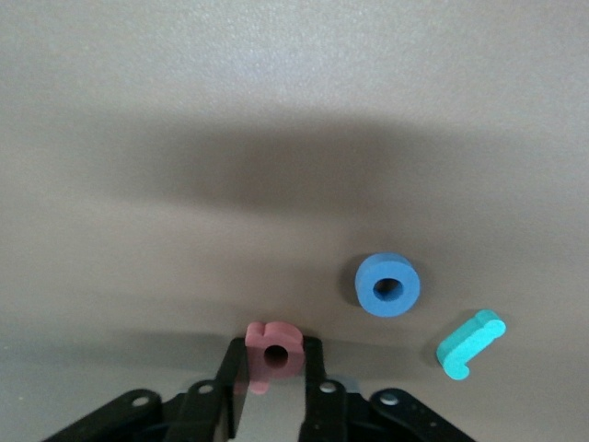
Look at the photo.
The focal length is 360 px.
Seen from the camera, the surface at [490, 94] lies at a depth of 12.1cm.
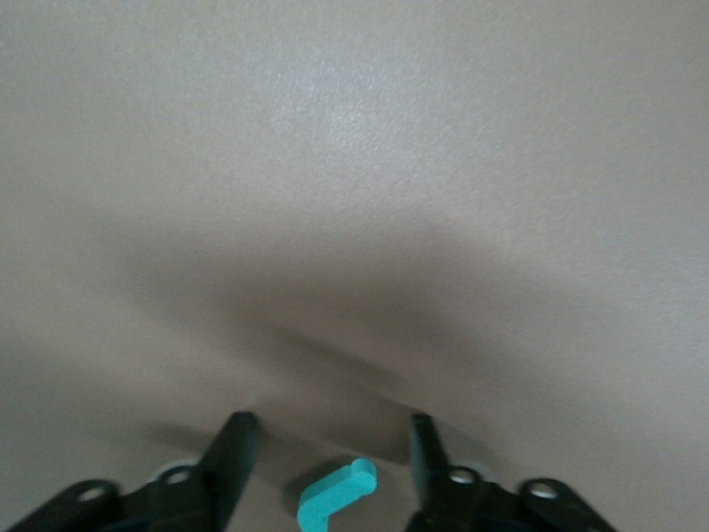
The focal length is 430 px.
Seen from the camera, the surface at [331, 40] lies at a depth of 13.2cm.
